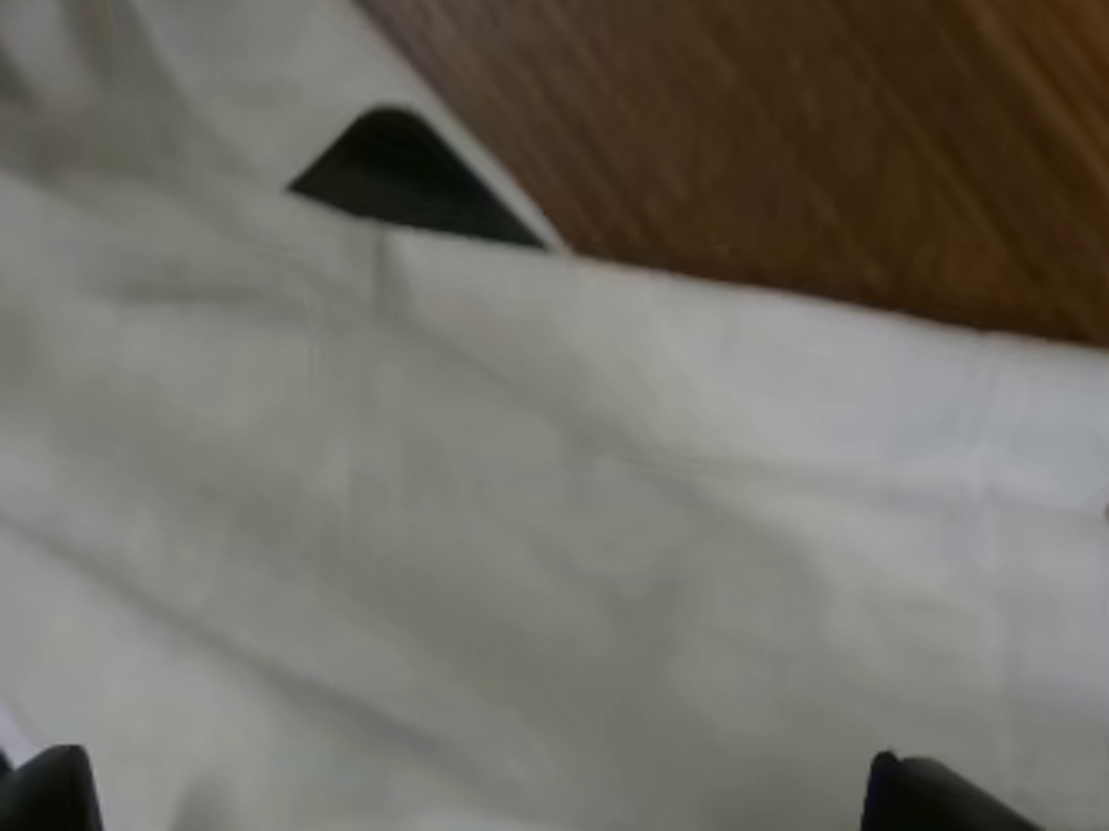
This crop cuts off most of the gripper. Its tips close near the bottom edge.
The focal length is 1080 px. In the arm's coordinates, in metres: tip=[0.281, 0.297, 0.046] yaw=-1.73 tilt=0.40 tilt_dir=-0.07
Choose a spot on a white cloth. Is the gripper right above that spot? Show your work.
White cloth: at (484, 551)
Where the gripper would land: (521, 656)
Error right in the picture ≈ -0.005 m
Error up in the picture ≈ 0.015 m
Picture right, in the arm's axes = (cos(yaw), sin(yaw)) = (cos(-1.73), sin(-1.73)) = (-0.159, -0.987)
Picture up, in the arm's axes = (-sin(yaw), cos(yaw)) = (0.987, -0.159)
Move = error right × picture right + error up × picture up = -0.005 × (-0.159, -0.987) + 0.015 × (0.987, -0.159) = (0.016, 0.003) m
Target = tip + move = (0.281, 0.297) + (0.016, 0.003) = (0.297, 0.300) m
Distance to move = √(0.016² + 0.003²) = 0.016 m
Lined up (within 0.02 m)? 0.016 < 0.02, so yes
